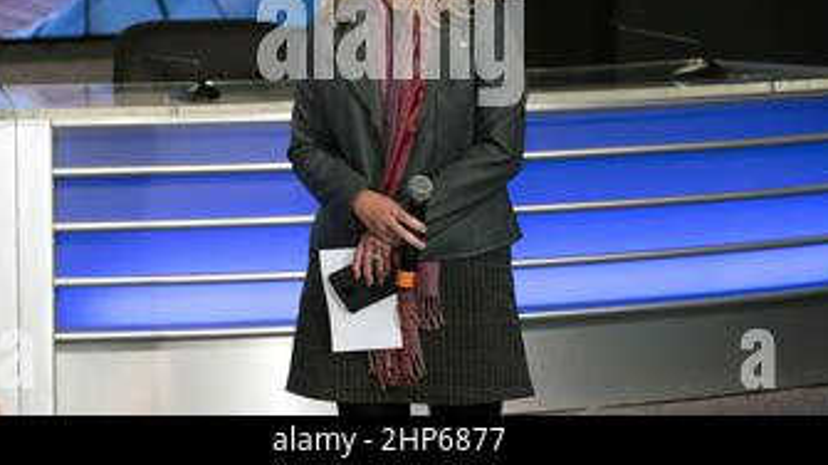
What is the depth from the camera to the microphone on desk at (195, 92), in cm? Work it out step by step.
Edges: (162, 53), (214, 101)
Physical size parallel to the image plane ~ 17.4 cm
Size in pixels = sqrt((214 - 162)**2 + (101 - 53)**2) = 71 px
Focal length ~ 3130 px
Depth = focal length * physical size / size in pixels = 3130 * 17.4 / 71 = 767.1 cm
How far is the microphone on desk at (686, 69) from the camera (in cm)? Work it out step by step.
Edges: (615, 22), (723, 71)
Physical size parallel to the image plane ~ 32.4 cm
Size in pixels = sqrt((723 - 615)**2 + (71 - 22)**2) = 119 px
Depth = focal length * physical size / size in pixels = 3130 * 32.4 / 119 = 852.2 cm
